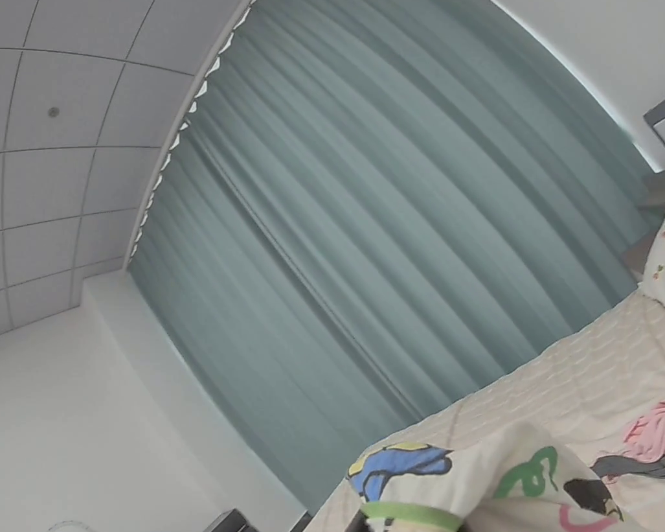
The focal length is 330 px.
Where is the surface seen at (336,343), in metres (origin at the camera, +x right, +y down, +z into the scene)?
(0.017, 0.452, 1.952)

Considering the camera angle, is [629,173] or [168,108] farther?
[168,108]

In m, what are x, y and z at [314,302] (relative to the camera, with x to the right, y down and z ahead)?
(-0.109, 0.215, 1.987)

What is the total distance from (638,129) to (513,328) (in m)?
1.008

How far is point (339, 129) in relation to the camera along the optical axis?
1716 mm

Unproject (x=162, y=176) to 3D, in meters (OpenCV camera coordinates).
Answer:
(-1.374, -0.732, 2.618)

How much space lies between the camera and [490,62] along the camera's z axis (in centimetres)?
127.7

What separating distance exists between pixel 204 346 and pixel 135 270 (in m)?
1.160

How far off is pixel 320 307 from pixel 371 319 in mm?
331

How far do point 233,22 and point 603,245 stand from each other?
2475mm

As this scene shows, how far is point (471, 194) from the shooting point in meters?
1.419

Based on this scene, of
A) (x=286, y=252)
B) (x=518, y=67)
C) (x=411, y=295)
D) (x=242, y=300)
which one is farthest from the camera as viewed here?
(x=242, y=300)

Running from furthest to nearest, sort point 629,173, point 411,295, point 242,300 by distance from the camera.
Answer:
point 242,300
point 411,295
point 629,173

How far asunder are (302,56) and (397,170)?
2.888 ft

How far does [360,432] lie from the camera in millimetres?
1993

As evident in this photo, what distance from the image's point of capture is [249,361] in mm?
2416

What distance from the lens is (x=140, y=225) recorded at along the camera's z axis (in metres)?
2.898

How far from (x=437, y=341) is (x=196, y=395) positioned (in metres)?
2.211

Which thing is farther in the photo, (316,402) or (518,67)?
(316,402)

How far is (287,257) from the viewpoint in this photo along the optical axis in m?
2.028

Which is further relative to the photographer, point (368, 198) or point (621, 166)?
point (368, 198)

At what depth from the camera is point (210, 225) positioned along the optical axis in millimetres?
2370

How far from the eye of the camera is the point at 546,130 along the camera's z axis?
3.962 ft
